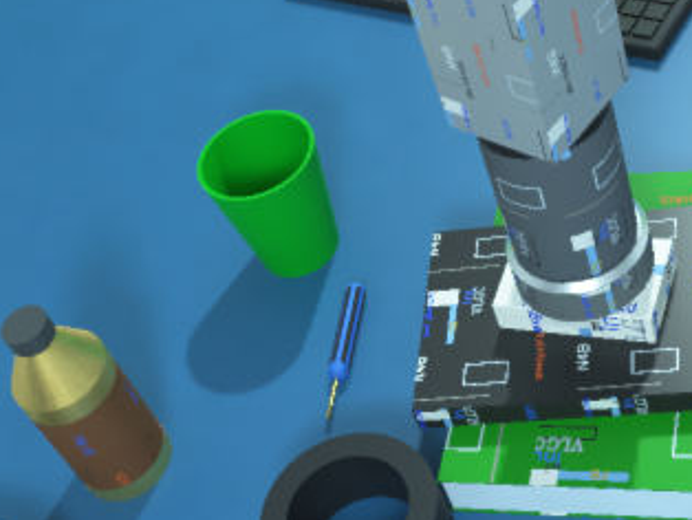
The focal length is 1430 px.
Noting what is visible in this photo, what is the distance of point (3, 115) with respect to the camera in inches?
50.22

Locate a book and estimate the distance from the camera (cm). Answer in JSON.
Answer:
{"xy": [600, 373], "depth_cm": 83.9}

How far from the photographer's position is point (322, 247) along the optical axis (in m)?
1.027

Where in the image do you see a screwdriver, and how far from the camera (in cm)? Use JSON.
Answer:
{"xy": [344, 338], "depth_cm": 96.9}

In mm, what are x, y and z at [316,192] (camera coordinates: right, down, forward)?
(-20, -46, 992)

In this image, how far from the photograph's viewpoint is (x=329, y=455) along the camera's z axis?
866 mm

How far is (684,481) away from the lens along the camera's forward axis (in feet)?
2.610

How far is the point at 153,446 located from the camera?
94.3cm

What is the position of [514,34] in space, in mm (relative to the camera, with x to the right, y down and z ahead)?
(78, -104, 663)

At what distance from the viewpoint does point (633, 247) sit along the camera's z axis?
2.680ft

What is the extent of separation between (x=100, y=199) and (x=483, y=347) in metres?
0.414

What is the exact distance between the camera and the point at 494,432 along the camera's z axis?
0.856m

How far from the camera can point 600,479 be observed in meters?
0.813
